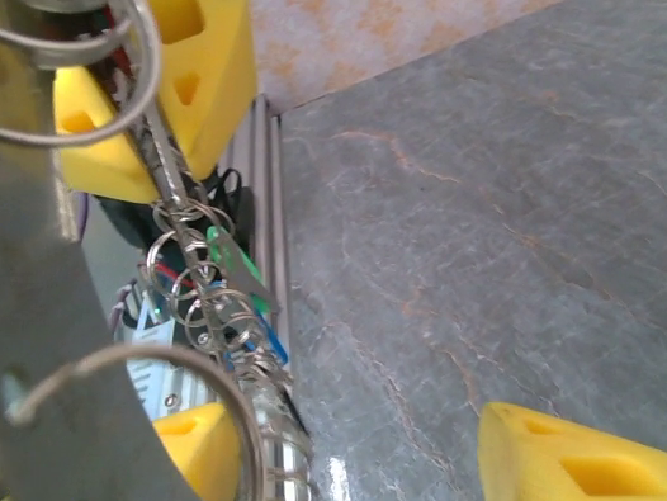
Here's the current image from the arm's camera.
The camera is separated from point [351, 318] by 0.368 meters.
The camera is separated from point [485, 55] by 0.540 meters.
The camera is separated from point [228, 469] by 0.086 meters.
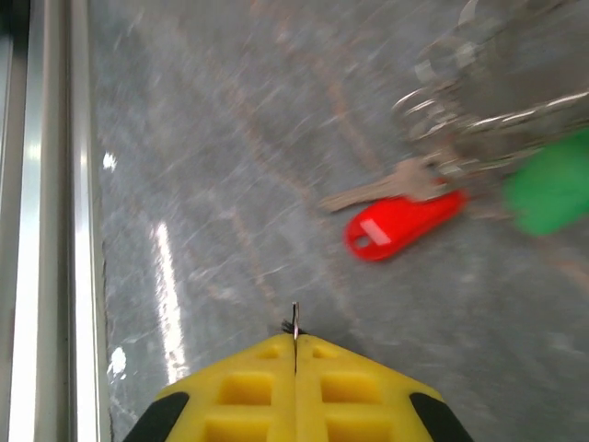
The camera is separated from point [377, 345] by 0.127 meters.
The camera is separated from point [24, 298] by 0.137 meters.
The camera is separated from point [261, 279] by 0.137 meters.
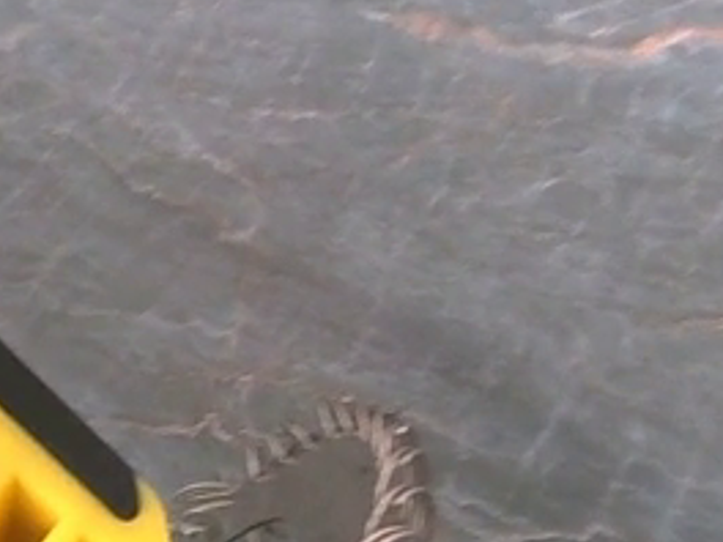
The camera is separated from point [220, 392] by 0.297 meters.
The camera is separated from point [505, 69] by 0.356 meters.
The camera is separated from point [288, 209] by 0.336 meters.
